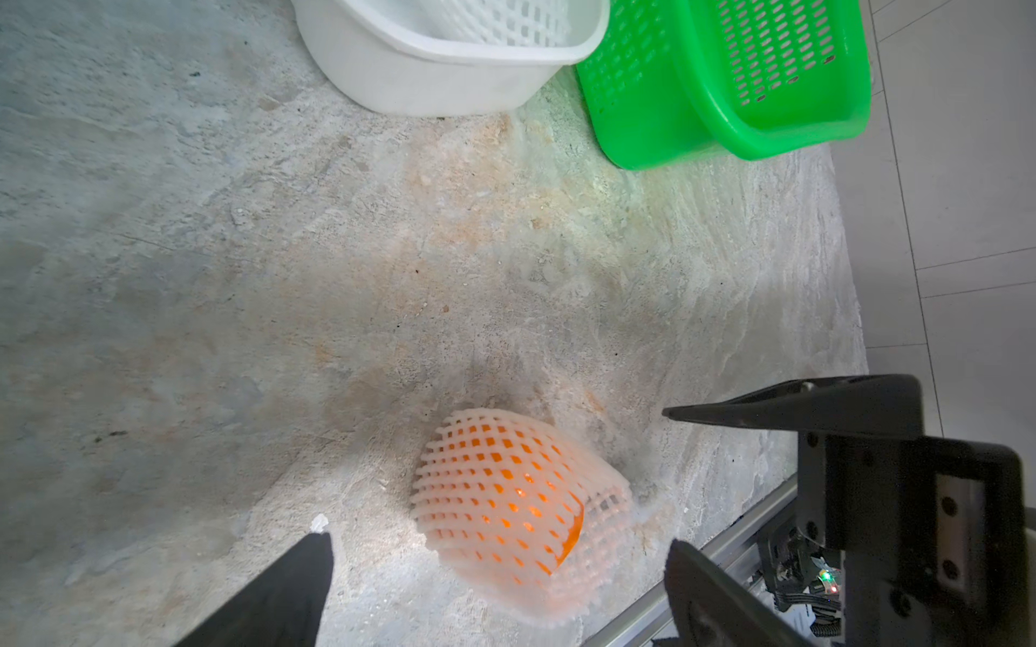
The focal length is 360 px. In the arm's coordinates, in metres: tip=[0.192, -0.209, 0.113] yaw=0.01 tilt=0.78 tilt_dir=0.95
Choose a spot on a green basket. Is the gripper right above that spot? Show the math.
Green basket: at (703, 77)
Spot straight below the gripper: (401, 472)
Offset right in the image ≈ 0.114 m
Offset up in the image ≈ 0.180 m
Image right, in the arm's axes = (cos(yaw), sin(yaw)) = (cos(0.01), sin(0.01)) = (1.000, 0.010)
Image up, in the arm's axes = (-sin(yaw), cos(yaw)) = (-0.010, 1.000)
Move = offset right × image right + offset up × image up = 0.114 × (1.000, 0.010) + 0.180 × (-0.010, 1.000) = (0.112, 0.181) m
Target = tip + move = (0.192, -0.209) + (0.112, 0.181) = (0.304, -0.028) m
Length of the move = √(0.112² + 0.181²) = 0.213 m
Lined up (within 0.02 m)? 0.213 ≥ 0.02, so no
